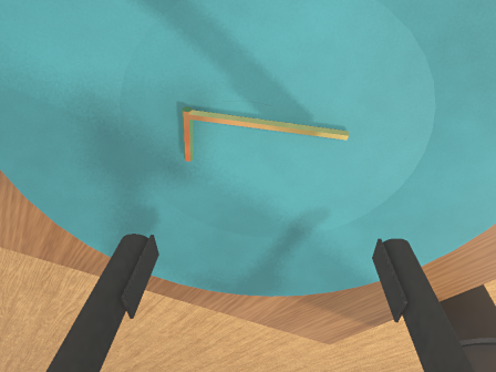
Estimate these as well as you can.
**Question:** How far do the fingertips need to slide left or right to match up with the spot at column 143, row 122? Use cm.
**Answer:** left by 6

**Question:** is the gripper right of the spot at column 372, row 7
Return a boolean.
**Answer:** False

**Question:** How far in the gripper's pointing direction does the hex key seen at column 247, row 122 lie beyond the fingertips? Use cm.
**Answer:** 4

